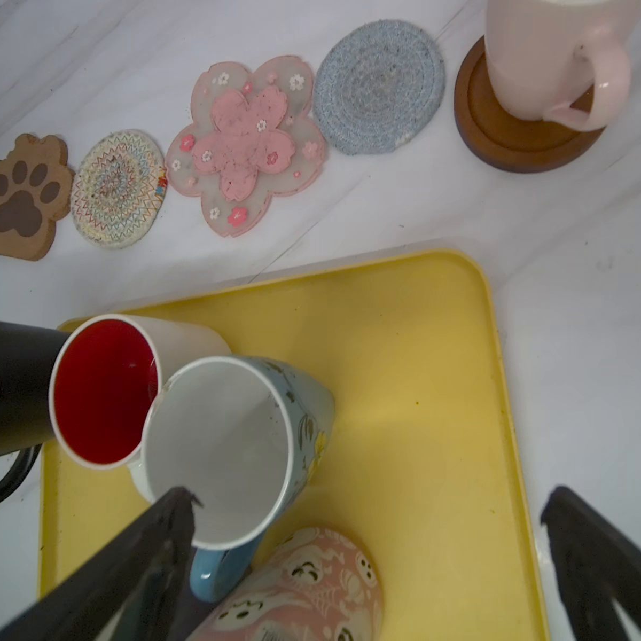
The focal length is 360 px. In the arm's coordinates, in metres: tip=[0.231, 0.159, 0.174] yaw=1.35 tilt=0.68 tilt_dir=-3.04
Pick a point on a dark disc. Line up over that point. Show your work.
Dark disc: at (493, 139)
Where the gripper would land: (418, 421)
Offset right in the image ≈ 0.059 m
Offset up in the image ≈ 0.181 m
Image right, in the arm's axes = (cos(yaw), sin(yaw)) = (cos(1.35), sin(1.35)) = (0.219, 0.976)
Image up, in the arm's axes = (-sin(yaw), cos(yaw)) = (-0.976, 0.219)
Move = offset right · image right + offset up · image up = 0.059 · (0.219, 0.976) + 0.181 · (-0.976, 0.219) = (-0.164, 0.097) m
New position = tip + move = (0.231, 0.159) + (-0.164, 0.097) = (0.067, 0.256) m
Length of the move = √((-0.164)² + 0.097²) = 0.191 m
Lined up to begin with (within 0.02 m)? 0.191 ≥ 0.02, so no
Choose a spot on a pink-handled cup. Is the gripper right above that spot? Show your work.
Pink-handled cup: at (548, 60)
Where the gripper would land: (418, 421)
Offset right in the image ≈ 0.079 m
Offset up in the image ≈ 0.179 m
Image right, in the arm's axes = (cos(yaw), sin(yaw)) = (cos(1.35), sin(1.35)) = (0.219, 0.976)
Image up, in the arm's axes = (-sin(yaw), cos(yaw)) = (-0.976, 0.219)
Move = offset right · image right + offset up · image up = 0.079 · (0.219, 0.976) + 0.179 · (-0.976, 0.219) = (-0.157, 0.116) m
New position = tip + move = (0.231, 0.159) + (-0.157, 0.116) = (0.074, 0.275) m
Length of the move = √((-0.157)² + 0.116²) = 0.195 m
Lined up (within 0.02 m)? 0.195 ≥ 0.02, so no
